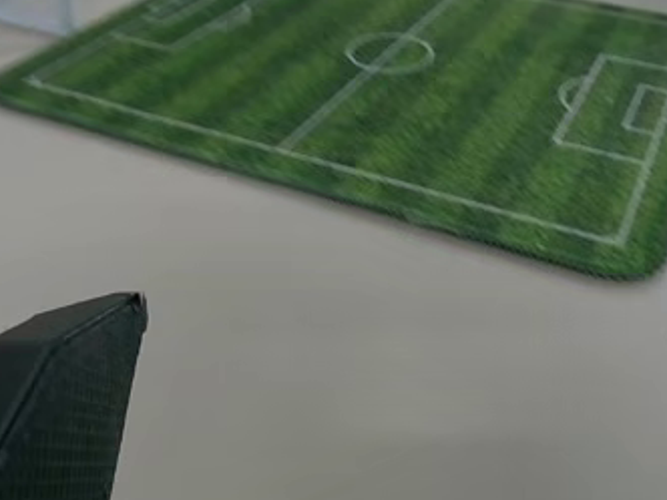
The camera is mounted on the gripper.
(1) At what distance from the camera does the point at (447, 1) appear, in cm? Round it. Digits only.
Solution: 35
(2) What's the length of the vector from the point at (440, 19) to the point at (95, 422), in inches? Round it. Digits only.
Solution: 11
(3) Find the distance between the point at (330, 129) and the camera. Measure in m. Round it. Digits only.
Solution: 0.26
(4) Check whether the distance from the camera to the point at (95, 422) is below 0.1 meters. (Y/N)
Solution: Y
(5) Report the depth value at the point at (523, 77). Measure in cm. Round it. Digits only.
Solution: 29
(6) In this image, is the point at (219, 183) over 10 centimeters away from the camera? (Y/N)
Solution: Y
